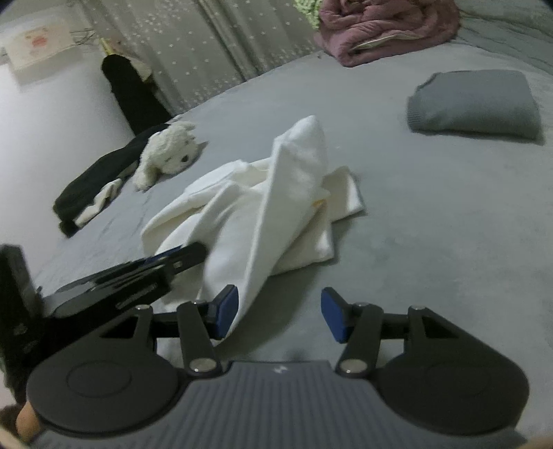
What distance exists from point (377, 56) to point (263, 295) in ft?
2.593

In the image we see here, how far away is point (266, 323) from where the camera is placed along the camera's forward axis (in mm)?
211

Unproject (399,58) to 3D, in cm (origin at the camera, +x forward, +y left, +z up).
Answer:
(56.9, -35.3, 50.3)

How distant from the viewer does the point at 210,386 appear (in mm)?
48

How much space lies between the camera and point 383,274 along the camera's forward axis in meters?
0.194

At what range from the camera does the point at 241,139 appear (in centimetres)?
56.3

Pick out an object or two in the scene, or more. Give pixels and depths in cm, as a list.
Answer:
- dark garment (93, 187): 80.6 cm

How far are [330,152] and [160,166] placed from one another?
1.509 ft

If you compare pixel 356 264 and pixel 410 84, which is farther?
pixel 410 84

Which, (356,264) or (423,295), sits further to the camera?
(356,264)

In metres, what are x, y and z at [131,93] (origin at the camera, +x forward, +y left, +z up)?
(1.909, 1.406, 1.312)

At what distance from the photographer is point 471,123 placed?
9.30 inches

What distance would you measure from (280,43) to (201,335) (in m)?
2.376

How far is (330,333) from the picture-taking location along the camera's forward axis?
18.0 cm

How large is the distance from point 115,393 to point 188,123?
2.290 feet

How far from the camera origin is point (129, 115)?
204.5 centimetres

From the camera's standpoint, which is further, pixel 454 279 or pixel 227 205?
pixel 227 205

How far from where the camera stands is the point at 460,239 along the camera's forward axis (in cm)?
17.8
